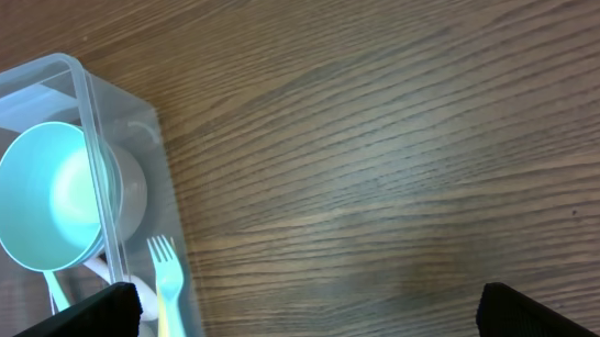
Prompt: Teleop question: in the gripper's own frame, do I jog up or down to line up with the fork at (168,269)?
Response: down

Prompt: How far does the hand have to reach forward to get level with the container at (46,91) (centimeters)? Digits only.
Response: 21

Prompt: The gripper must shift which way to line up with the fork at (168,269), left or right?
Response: left

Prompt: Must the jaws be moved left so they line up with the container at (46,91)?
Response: yes

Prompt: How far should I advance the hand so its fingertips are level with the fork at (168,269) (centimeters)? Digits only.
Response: 18

